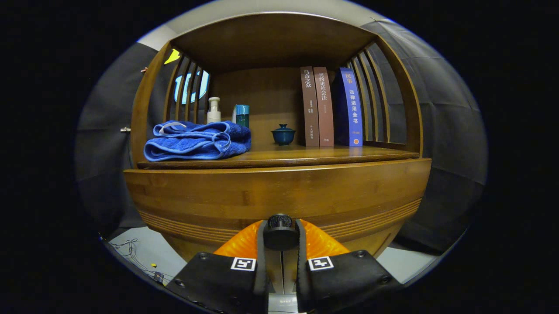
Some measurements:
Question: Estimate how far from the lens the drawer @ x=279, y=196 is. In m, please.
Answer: around 0.150 meters

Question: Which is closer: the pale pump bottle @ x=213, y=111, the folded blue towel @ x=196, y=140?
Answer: the folded blue towel

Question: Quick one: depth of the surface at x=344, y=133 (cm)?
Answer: around 36.1 centimeters

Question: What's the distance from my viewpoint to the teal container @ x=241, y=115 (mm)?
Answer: around 362 millimeters

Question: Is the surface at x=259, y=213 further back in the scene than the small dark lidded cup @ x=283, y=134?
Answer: no

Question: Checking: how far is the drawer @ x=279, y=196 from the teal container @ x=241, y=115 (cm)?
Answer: around 30.7 centimeters

